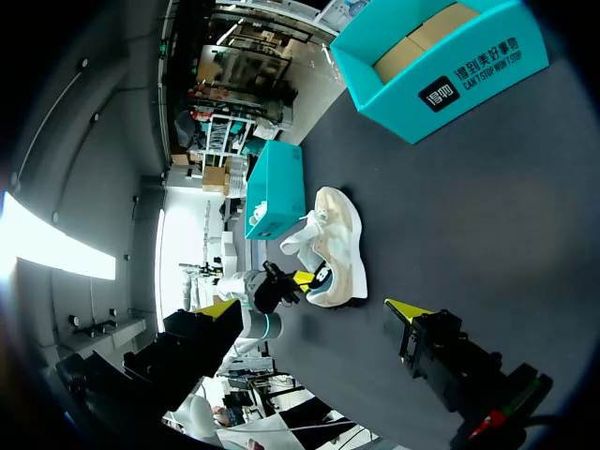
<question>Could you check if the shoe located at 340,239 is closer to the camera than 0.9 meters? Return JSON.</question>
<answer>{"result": true}</answer>
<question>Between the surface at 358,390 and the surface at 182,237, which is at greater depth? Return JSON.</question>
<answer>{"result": "surface at 182,237"}</answer>
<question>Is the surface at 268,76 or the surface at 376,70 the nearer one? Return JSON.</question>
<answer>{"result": "surface at 376,70"}</answer>
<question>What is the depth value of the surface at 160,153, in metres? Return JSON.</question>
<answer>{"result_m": 3.53}</answer>
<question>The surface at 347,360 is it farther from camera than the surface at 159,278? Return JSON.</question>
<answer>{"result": false}</answer>
